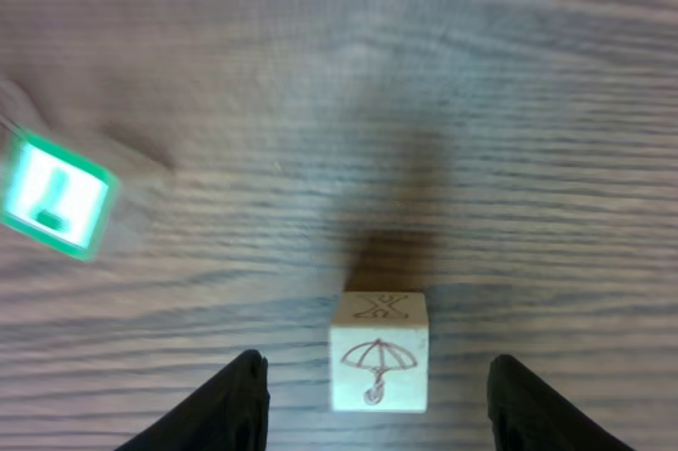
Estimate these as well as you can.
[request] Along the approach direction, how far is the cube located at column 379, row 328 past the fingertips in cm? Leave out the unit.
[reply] 3
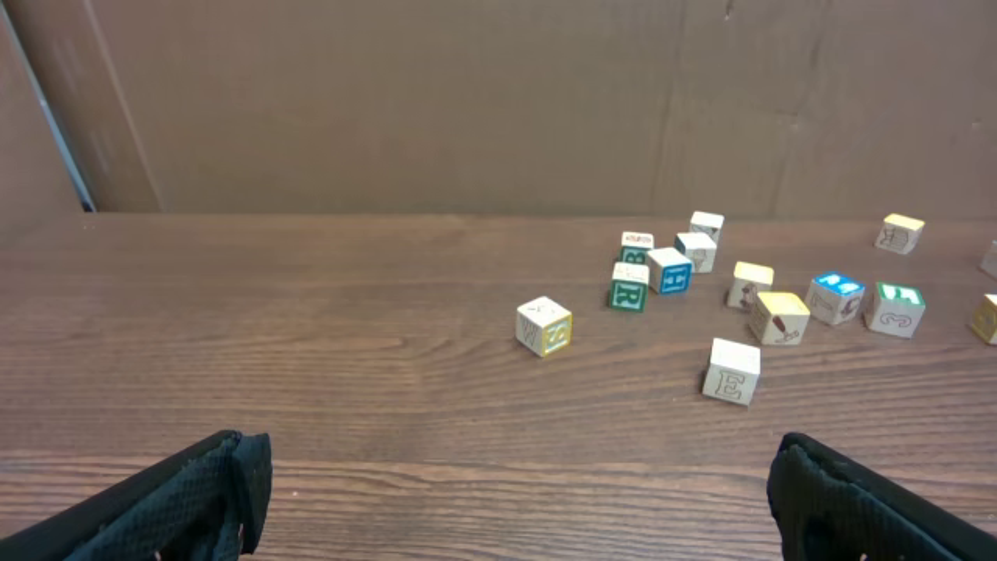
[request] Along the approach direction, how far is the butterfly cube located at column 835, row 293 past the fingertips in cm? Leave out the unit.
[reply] 29
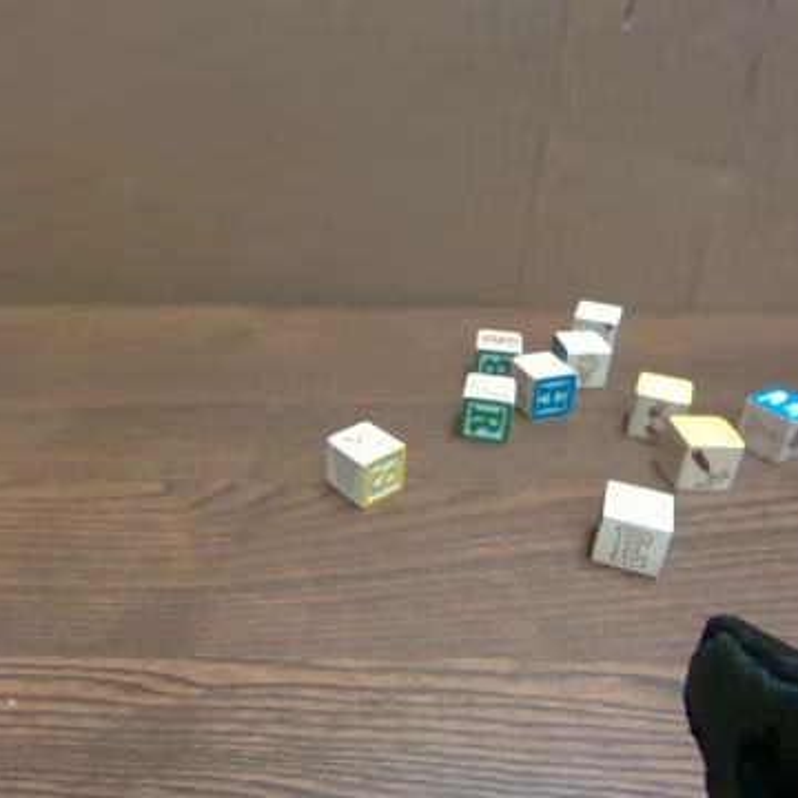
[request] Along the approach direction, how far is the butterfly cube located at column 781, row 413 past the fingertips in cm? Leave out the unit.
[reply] 30
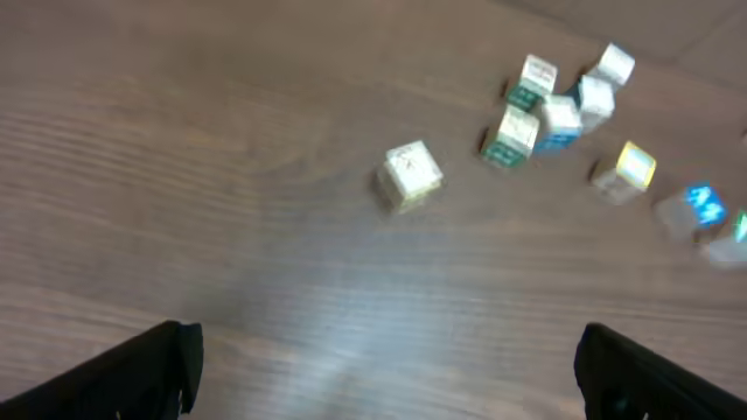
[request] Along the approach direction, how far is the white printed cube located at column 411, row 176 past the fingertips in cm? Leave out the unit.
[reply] 16
